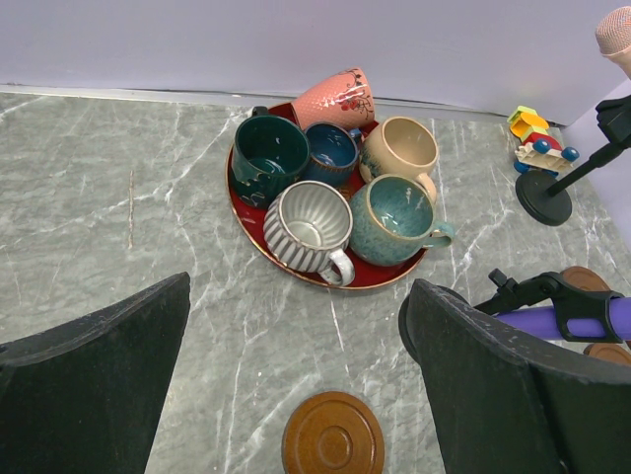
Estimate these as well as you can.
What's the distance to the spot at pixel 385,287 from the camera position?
0.508 meters
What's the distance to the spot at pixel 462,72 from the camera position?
0.664 meters
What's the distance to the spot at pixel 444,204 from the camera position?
0.608 meters
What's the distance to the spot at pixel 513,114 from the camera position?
0.751 meters
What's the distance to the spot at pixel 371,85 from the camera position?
0.653 meters
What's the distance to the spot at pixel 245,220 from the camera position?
0.479 meters
